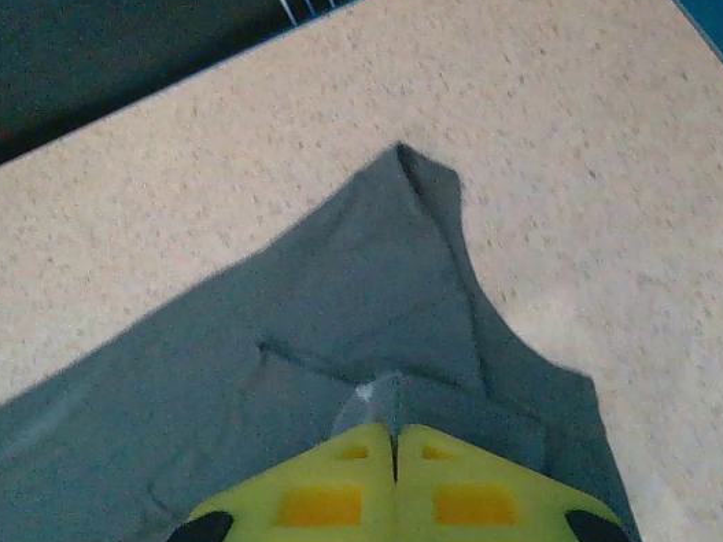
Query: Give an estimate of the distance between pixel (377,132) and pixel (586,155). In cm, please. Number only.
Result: 14.7
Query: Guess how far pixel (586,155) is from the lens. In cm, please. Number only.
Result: 34.5
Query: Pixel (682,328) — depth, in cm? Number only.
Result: 29.9
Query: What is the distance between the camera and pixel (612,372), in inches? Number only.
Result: 11.9
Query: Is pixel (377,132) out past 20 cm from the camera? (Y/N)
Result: Y
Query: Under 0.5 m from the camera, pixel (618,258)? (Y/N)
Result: Y
